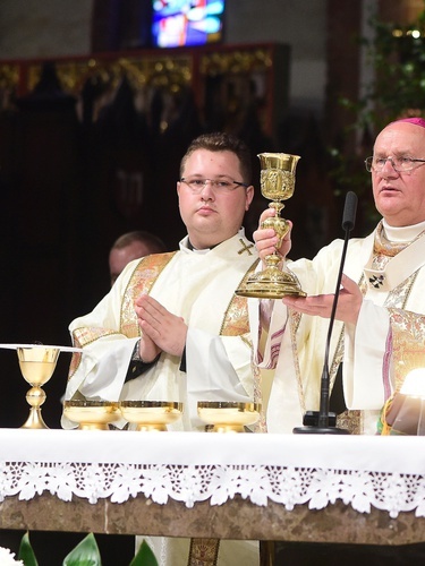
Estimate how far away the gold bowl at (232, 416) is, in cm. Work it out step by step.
Opposite edges: (197, 415), (259, 415)
Real size ≈ 15.0 cm
Size in the image = 259 - 197 = 62 px
Focal length ≈ 2350 px
Depth = focal length * real size / size in the image = 2350 * 15.0 / 62 = 568.5 cm
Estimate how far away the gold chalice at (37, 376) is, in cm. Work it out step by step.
Opposite edges: (38, 346), (37, 429)
Real size ≈ 21.8 cm
Size in the image = sqrt((38 - 37)^2 + (429 - 346)^2) = 83 px
Depth = focal length * real size / size in the image = 2350 * 21.8 / 83 = 617.2 cm
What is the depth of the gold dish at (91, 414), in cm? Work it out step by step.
Opposite edges: (63, 414), (118, 415)
Real size ≈ 14.1 cm
Size in the image = sqrt((118 - 63)^2 + (415 - 414)^2) = 55 px
Depth = focal length * real size / size in the image = 2350 * 14.1 / 55 = 602.5 cm
